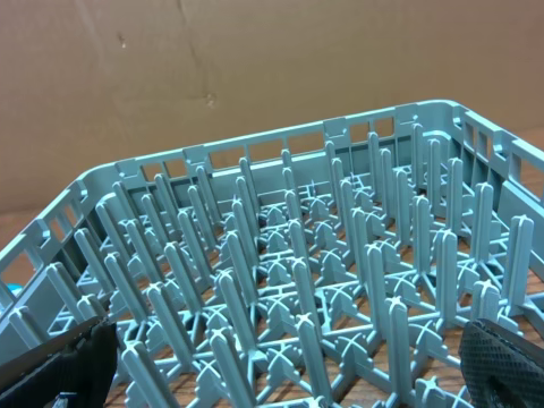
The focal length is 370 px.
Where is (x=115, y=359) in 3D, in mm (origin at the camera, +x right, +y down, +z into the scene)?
(-41, 41, 97)

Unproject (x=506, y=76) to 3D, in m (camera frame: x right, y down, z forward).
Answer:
(0.352, -0.192, 0.532)

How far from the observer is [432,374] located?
25.6cm

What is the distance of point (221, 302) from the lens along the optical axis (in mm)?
366

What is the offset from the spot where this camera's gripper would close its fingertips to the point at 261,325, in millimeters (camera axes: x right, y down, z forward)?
(-13, 76, 238)

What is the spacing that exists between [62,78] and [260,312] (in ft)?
1.598

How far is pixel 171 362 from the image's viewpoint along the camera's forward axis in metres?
0.302

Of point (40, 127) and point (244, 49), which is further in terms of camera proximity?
point (40, 127)

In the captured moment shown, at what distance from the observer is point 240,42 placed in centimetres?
53.2

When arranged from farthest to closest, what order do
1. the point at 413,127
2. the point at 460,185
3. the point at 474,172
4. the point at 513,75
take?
the point at 513,75 > the point at 413,127 > the point at 474,172 > the point at 460,185

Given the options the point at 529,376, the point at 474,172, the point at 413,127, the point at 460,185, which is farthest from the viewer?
the point at 413,127

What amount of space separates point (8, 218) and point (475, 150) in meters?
0.765

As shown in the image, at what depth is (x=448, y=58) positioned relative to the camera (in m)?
0.524

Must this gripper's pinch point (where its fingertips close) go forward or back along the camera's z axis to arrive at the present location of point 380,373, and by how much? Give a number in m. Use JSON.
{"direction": "forward", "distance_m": 0.153}

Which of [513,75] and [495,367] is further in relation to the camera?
[513,75]

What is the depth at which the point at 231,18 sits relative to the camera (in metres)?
0.518

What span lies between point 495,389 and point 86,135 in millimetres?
664

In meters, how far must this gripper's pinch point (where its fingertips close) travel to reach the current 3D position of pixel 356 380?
0.204

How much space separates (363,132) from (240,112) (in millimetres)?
201

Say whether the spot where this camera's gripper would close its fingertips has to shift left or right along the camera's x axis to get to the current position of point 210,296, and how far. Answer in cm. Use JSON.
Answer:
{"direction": "left", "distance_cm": 6.7}

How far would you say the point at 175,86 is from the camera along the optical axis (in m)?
0.569

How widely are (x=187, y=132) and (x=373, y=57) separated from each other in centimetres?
31.1

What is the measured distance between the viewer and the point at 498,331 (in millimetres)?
80

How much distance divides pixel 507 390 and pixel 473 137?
0.390 meters

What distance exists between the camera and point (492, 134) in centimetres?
35.2

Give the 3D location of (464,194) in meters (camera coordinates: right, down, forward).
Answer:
(0.222, -0.011, 0.413)

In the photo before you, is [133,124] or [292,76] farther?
[133,124]
